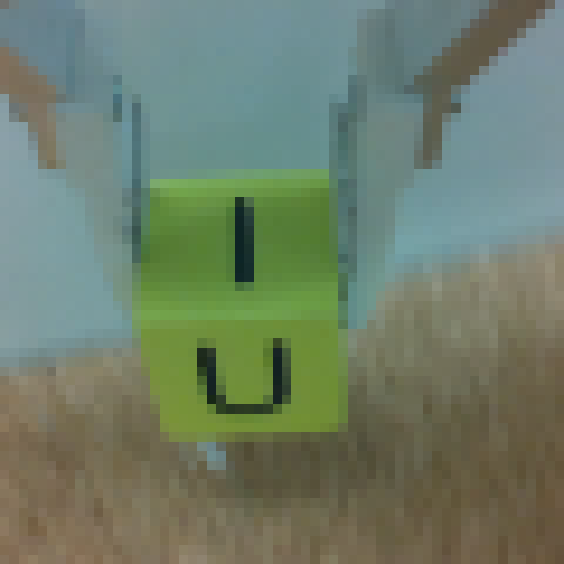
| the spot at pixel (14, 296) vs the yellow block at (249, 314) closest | the yellow block at (249, 314) |
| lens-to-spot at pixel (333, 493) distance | 23.0 centimeters |
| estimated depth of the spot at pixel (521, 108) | 26.6 centimeters |
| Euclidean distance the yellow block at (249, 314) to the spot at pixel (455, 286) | 9.5 centimeters |
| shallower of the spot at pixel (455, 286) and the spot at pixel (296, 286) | the spot at pixel (296, 286) |
